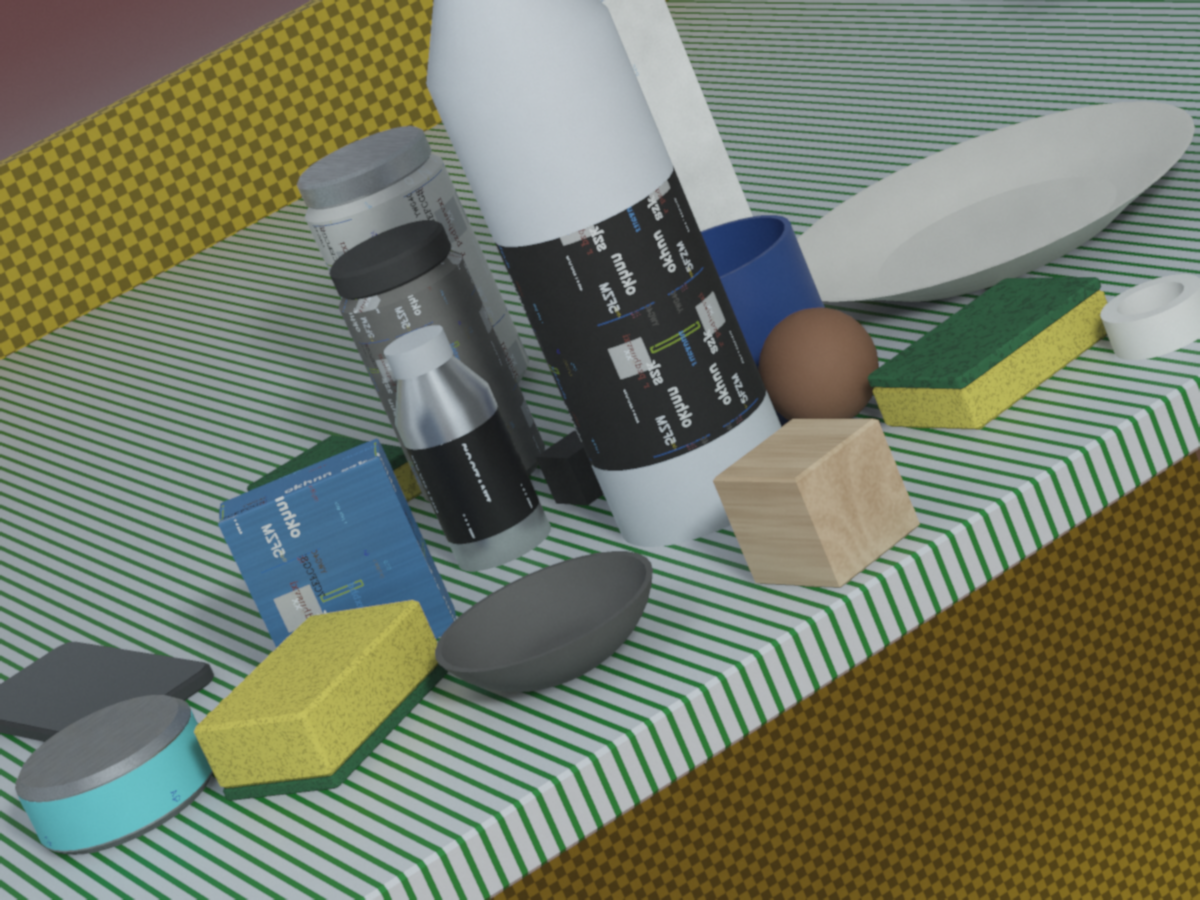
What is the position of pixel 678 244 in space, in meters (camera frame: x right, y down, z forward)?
(0.035, -0.092, 1.606)

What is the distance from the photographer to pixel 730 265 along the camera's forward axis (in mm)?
1791

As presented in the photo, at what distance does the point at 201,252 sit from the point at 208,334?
8.96 inches

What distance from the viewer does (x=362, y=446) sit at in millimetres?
1644

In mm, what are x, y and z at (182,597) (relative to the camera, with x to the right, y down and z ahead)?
(-215, 76, 1850)

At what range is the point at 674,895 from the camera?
2775mm

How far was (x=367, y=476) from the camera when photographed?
1.622 m

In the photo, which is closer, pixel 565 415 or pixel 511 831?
pixel 511 831

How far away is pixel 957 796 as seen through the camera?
2885 mm

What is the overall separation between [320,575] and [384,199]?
0.324 metres

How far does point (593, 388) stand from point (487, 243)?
0.643 meters

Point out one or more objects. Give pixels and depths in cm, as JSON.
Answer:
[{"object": "ball", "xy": [818, 365], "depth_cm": 166.6}]

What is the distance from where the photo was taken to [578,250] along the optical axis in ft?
5.216

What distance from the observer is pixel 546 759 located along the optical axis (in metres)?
1.473

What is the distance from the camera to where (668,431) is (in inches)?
63.70

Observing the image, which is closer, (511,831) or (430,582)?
(511,831)

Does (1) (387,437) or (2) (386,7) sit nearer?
(1) (387,437)

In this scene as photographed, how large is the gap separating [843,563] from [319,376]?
673 millimetres
